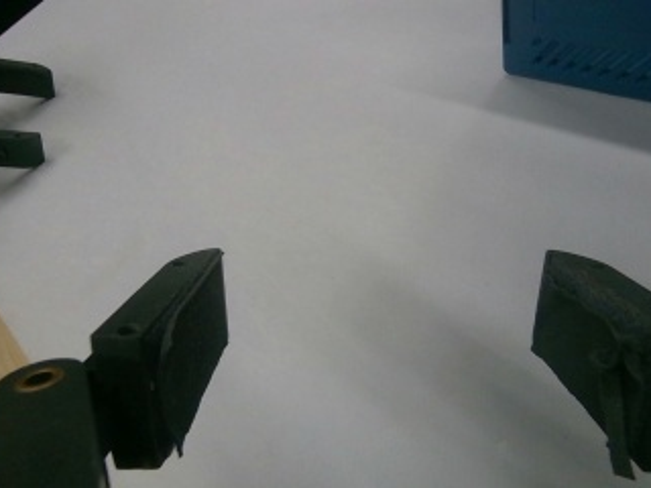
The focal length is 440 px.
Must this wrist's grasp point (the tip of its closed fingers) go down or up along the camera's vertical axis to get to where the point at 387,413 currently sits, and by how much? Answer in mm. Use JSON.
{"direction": "down", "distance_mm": 47}

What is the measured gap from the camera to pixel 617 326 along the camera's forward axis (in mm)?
70

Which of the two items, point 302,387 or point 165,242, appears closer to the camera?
point 302,387

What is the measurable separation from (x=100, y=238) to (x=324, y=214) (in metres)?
0.127

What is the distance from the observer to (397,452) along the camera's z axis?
13.2 cm

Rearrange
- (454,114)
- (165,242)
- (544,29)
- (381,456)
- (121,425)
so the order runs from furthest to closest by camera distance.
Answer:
1. (165,242)
2. (454,114)
3. (544,29)
4. (381,456)
5. (121,425)

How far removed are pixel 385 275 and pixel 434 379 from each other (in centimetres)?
4.1

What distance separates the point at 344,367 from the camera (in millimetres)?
151

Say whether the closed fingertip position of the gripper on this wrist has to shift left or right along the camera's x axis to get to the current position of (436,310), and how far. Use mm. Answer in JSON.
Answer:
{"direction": "right", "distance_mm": 25}

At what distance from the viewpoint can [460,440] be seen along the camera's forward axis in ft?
0.417

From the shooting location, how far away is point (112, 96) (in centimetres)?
30.9

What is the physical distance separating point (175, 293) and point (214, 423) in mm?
100

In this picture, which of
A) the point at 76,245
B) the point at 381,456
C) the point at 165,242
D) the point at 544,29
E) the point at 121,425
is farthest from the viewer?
the point at 76,245

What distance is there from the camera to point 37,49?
0.404 m

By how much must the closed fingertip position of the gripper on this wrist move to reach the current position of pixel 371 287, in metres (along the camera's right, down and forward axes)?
(0.004, 0.009, 0.049)

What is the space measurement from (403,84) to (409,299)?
111mm

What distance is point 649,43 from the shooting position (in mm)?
141

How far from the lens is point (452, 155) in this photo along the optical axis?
17.8 centimetres

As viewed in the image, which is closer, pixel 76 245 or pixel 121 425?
pixel 121 425

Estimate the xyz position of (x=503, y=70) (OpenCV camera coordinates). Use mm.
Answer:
(78, -76, 191)

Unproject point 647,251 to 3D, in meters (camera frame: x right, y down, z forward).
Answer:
(0.100, 0.002, 0.133)

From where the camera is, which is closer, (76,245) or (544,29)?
(544,29)

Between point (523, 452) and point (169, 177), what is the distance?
0.670 feet

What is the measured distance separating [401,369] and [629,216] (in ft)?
0.293

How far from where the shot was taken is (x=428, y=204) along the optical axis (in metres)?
0.170

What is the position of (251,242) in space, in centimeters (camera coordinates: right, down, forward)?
(-3.2, 0.0, 19.5)

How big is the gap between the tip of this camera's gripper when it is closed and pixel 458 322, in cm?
4.8
